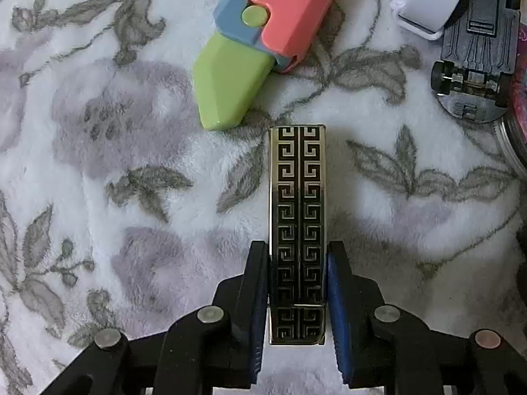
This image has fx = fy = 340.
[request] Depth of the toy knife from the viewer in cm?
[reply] 12.3cm
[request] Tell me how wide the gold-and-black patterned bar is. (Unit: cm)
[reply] 2.0cm
